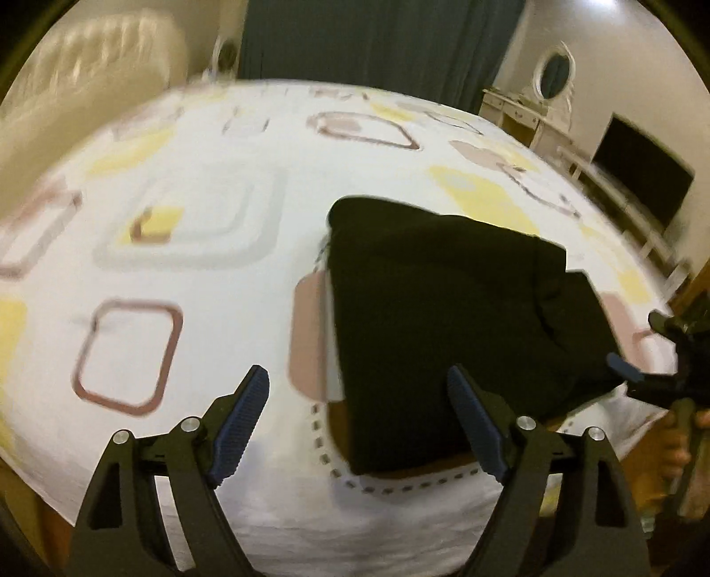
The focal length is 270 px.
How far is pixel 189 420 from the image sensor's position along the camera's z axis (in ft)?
0.225

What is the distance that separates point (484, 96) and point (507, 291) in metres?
3.290

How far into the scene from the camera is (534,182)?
0.602 meters

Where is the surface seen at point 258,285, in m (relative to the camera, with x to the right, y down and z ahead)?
(-0.083, -0.009, 0.217)

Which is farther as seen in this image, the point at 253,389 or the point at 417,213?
the point at 417,213

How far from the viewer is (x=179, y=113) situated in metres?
0.573

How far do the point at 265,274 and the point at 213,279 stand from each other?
0.153ft

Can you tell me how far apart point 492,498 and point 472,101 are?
348.4 cm

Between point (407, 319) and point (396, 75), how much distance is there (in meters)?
3.003

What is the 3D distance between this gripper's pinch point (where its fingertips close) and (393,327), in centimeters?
4.1

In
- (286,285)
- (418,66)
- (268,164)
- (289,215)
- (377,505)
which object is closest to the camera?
(377,505)

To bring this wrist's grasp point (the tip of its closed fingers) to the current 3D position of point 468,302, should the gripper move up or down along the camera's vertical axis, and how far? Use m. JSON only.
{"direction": "up", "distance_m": 0.030}

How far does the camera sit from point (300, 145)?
428 mm

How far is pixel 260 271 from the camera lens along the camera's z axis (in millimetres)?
227

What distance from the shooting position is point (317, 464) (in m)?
0.138

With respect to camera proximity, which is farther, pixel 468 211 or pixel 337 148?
pixel 337 148

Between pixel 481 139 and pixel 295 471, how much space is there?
3.523 ft

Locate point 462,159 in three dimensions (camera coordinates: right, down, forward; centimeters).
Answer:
(24.9, -32.5, 55.2)

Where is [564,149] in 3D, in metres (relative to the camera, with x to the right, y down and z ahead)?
(1.706, -1.210, 1.507)

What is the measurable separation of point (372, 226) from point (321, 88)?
1.165 metres

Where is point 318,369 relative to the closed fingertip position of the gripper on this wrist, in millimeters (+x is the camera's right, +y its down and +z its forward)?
(-26, 15, 49)

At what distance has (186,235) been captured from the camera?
0.241 meters

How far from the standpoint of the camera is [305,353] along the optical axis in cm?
18.5

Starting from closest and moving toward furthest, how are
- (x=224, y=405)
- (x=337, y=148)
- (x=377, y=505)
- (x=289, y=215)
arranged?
1. (x=224, y=405)
2. (x=377, y=505)
3. (x=289, y=215)
4. (x=337, y=148)

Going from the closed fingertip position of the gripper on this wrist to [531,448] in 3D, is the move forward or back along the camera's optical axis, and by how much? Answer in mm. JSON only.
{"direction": "back", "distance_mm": 73}

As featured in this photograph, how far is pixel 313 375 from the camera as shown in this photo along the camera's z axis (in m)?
0.176
